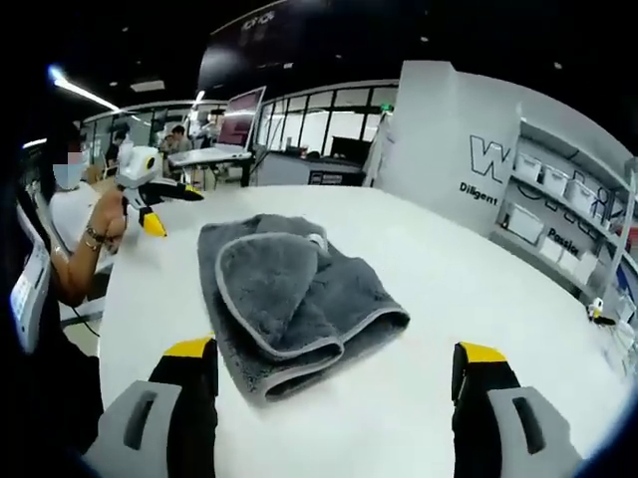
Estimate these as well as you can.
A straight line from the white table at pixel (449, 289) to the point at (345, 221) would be 32.3 centimetres long.
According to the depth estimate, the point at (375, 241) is 48.7 centimetres from the camera.
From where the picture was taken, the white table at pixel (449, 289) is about 35.4 centimetres away.
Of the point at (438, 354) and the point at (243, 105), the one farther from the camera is the point at (243, 105).
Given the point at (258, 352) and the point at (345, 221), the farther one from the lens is the point at (345, 221).
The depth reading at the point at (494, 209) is 190.7 centimetres.
